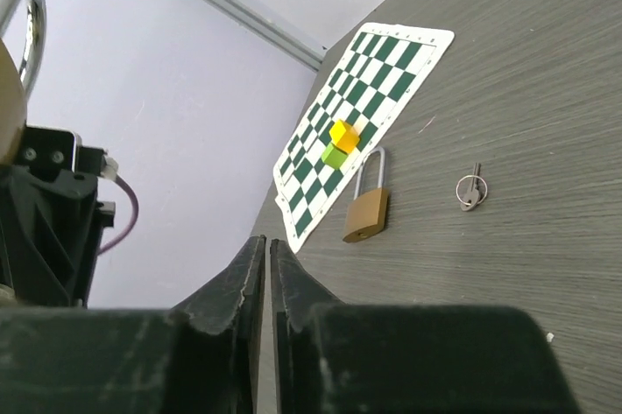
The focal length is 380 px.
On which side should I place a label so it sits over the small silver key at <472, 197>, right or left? Right.
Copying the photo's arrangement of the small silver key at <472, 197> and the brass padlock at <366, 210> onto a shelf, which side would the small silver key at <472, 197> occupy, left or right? Right.
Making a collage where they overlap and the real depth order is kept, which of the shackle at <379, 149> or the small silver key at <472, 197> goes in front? The small silver key.
